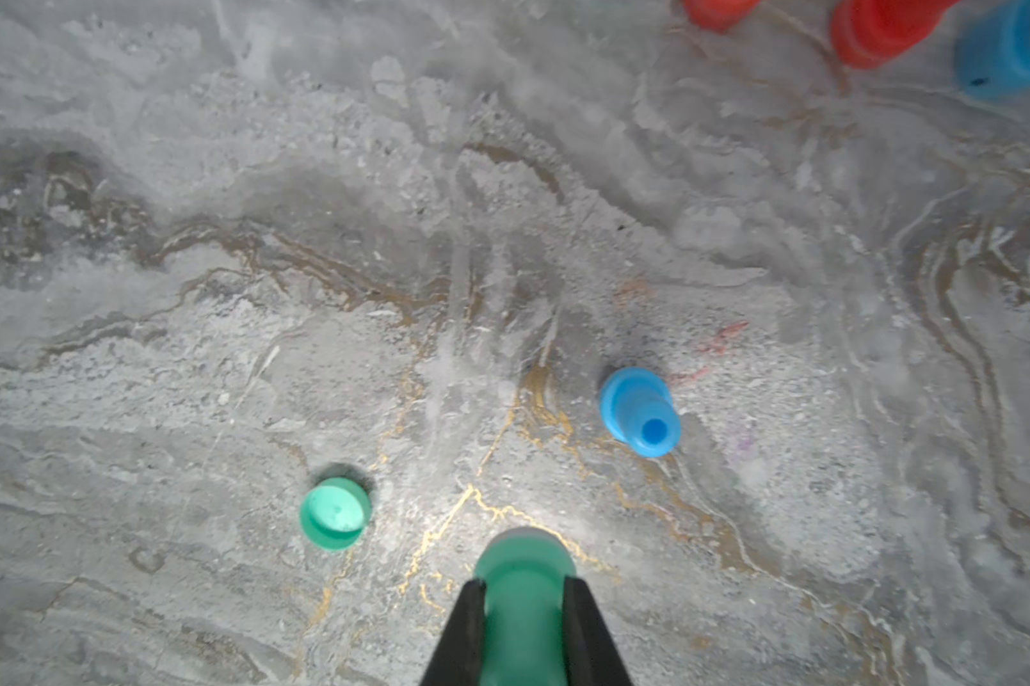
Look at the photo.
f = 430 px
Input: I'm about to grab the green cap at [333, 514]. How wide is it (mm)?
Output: About 26 mm.
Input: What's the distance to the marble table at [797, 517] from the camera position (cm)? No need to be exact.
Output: About 18 cm.
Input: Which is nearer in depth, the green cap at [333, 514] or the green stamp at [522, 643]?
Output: The green stamp.
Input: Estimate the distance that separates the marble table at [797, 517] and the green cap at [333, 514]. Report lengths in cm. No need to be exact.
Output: About 19 cm.
